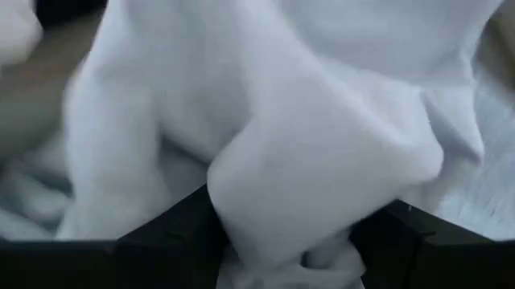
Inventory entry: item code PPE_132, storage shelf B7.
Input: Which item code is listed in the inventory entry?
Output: PPE_132
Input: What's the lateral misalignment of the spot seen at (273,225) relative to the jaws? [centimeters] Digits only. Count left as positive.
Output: 0.6
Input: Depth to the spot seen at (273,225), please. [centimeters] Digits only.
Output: 7.6
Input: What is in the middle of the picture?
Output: A piece of white fabric
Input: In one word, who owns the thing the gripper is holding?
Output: Unknown
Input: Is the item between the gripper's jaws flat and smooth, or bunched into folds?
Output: It is bunched up into loose, rounded folds.
